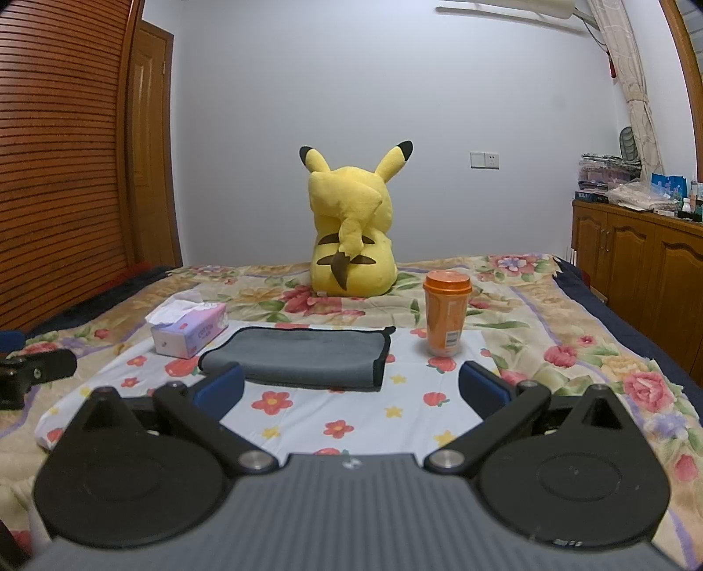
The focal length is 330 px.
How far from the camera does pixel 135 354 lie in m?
0.536

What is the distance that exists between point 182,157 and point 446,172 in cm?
169.2

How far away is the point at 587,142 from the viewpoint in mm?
1465

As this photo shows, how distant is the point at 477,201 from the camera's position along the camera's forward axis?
172.0 centimetres

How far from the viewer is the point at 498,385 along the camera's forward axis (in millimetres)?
100

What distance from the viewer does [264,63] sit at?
1594mm

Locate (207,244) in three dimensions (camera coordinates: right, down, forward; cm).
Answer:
(-98.2, -29.3, 200.6)

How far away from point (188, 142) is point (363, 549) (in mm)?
2311

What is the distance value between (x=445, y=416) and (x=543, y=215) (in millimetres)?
1753

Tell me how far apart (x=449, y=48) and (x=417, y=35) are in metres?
0.204

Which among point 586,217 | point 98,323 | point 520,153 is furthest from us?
point 520,153

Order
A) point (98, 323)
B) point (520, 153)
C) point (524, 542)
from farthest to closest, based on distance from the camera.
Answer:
point (520, 153), point (98, 323), point (524, 542)

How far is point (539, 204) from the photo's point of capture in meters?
1.662

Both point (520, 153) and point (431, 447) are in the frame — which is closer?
point (431, 447)

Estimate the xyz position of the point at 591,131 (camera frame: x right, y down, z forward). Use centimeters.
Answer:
(146.5, -97.2, 143.6)

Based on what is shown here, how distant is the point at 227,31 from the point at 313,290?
6.418 feet

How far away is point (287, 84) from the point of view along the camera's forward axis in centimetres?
163.0

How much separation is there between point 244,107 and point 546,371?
6.628ft

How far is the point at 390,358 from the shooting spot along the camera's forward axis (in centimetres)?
53.7

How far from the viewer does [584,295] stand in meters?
0.777

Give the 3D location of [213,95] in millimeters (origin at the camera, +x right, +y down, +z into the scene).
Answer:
(-904, -1246, 1682)

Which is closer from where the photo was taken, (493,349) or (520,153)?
(493,349)

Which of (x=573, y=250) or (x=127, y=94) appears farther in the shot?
(x=573, y=250)
